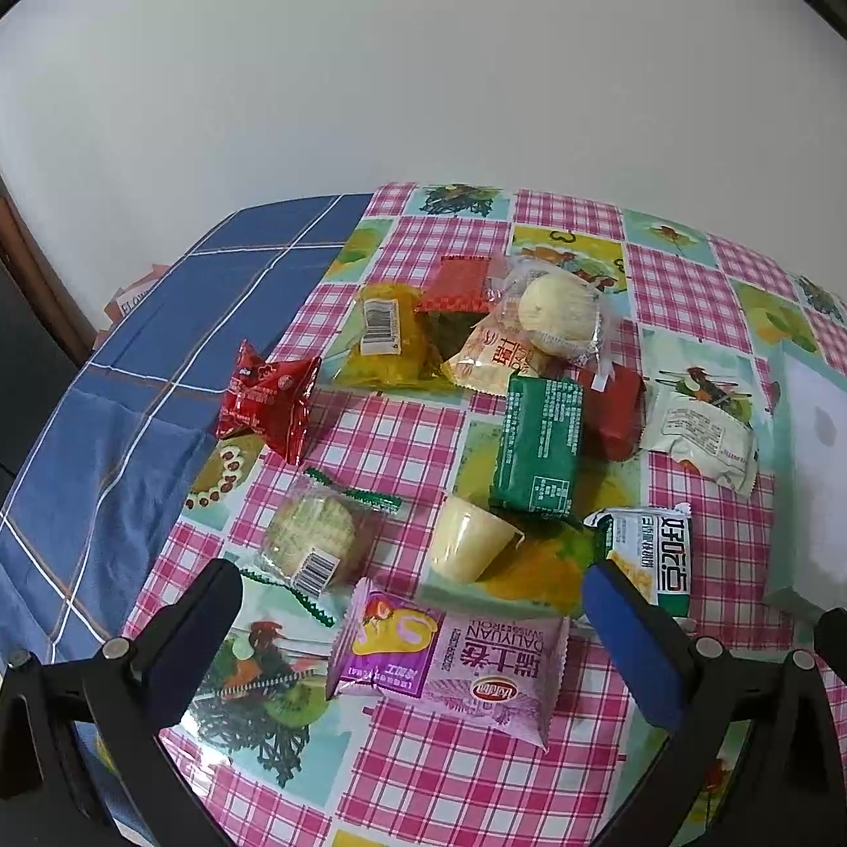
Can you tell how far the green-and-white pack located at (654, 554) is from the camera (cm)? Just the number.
16.5
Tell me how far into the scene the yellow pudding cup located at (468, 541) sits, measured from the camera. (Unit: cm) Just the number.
17.7
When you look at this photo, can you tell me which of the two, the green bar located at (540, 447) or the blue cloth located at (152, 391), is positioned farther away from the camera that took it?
blue cloth
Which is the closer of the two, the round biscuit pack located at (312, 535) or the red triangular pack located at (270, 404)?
round biscuit pack
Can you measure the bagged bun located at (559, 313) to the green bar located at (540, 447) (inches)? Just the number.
3.3
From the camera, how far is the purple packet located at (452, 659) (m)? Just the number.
0.146
